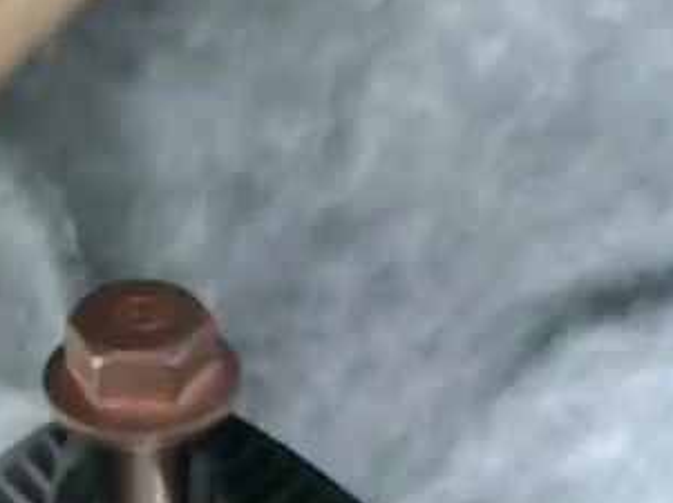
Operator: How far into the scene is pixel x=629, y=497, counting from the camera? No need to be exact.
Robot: 14 centimetres
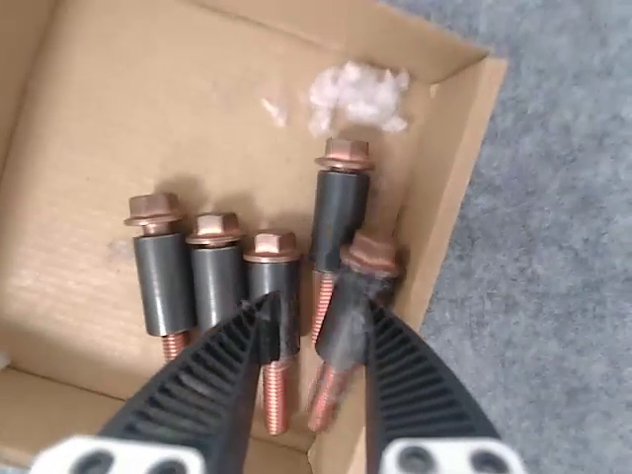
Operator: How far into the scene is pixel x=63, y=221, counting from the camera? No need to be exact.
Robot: 17 centimetres
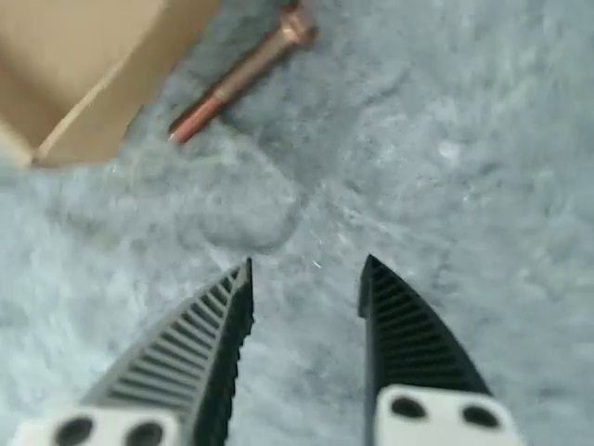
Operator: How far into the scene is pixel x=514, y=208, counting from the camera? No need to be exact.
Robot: 16 centimetres
